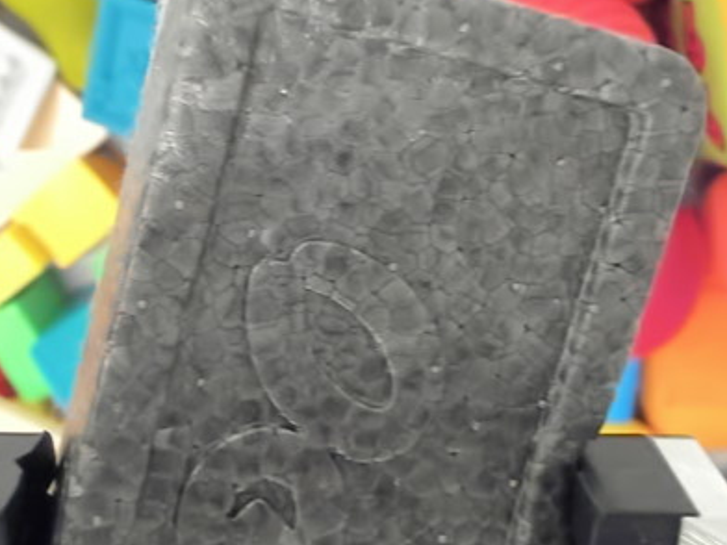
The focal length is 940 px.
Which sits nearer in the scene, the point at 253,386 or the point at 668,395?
the point at 253,386

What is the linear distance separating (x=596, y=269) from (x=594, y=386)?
0.057 feet

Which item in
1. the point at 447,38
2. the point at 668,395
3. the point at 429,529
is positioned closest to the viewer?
the point at 447,38

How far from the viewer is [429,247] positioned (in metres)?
0.13

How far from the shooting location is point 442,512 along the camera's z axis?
5.44 inches

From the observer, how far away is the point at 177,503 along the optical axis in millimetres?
129

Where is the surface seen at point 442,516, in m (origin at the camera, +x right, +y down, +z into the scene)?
(0.011, 0.035, 0.138)

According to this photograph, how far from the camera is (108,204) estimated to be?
410 mm

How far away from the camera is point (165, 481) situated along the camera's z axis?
12.8 cm

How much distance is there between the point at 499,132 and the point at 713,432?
1.218 ft

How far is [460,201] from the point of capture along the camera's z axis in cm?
12.5

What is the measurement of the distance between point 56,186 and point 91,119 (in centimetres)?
6.4

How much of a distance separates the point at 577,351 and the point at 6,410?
0.35m

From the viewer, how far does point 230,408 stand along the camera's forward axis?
0.13m

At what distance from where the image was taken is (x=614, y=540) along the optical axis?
0.12m

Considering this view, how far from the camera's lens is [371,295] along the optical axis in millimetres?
127

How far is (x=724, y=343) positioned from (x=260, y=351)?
0.35 m

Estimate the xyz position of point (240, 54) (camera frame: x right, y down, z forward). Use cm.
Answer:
(-1.5, -2.7, 11.3)

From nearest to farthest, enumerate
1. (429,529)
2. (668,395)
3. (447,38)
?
1. (447,38)
2. (429,529)
3. (668,395)

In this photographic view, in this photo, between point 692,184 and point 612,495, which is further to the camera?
point 692,184

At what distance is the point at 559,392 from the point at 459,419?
0.049 ft

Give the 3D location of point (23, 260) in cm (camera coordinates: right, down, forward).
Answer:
(-14.7, -0.5, 40.5)

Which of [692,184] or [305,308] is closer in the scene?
[305,308]
